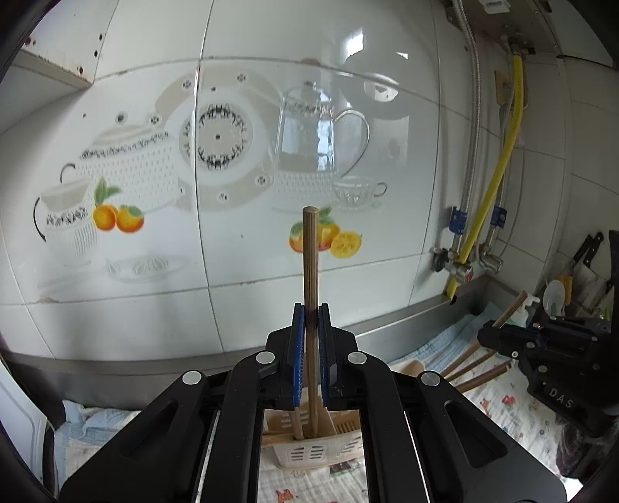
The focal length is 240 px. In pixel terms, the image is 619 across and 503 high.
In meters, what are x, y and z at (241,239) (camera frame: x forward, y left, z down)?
(0.252, 0.076, -0.012)

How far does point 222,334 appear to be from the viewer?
288 millimetres

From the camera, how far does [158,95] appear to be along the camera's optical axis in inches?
6.21

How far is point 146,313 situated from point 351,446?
0.969ft

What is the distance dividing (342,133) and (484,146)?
13.27 inches

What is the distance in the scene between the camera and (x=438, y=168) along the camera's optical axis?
324mm

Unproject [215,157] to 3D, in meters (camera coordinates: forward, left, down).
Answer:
(0.208, 0.095, -0.091)

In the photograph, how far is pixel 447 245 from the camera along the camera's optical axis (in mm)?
400

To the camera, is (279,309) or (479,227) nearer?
(279,309)

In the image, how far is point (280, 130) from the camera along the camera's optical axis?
222 mm

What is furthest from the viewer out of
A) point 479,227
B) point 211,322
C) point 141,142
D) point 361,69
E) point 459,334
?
point 459,334

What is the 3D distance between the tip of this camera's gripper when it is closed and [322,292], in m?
0.196

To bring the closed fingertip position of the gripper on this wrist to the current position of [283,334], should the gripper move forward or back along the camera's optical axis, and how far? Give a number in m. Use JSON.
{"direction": "back", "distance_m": 0.033}

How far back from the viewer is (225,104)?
19.0 cm

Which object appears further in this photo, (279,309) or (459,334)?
(459,334)

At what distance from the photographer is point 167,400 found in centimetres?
5.3

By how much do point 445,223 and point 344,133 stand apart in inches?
9.85

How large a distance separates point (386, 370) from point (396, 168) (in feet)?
0.926

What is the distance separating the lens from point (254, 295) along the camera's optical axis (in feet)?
0.934

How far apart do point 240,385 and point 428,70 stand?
1.360 ft

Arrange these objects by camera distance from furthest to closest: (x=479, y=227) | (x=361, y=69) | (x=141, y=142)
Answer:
(x=479, y=227), (x=361, y=69), (x=141, y=142)

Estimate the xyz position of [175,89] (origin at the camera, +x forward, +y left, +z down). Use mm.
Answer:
(163, 132, -155)

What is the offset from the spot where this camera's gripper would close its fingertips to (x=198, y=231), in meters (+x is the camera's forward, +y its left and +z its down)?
(0.098, 0.119, -0.054)

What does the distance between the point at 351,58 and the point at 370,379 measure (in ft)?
1.006

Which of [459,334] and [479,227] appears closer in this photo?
[479,227]

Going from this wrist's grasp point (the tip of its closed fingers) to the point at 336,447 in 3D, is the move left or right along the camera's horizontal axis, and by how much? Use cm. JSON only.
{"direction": "right", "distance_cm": 2.7}

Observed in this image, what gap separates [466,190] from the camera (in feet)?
1.032
